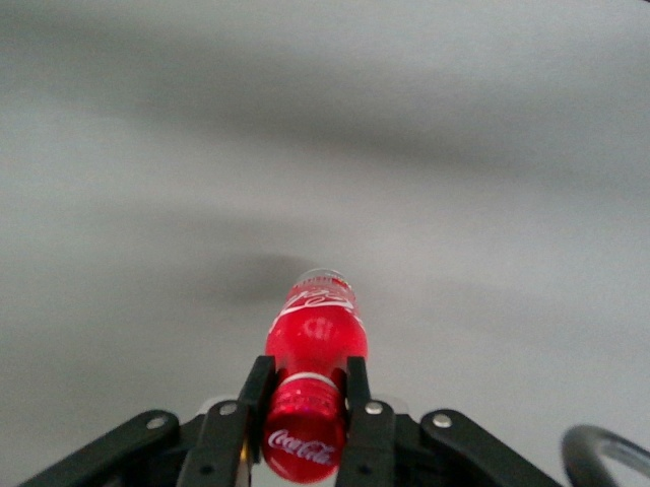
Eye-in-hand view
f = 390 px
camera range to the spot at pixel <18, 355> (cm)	47.9
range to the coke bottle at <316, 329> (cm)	15.7
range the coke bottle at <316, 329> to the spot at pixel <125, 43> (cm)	41.3
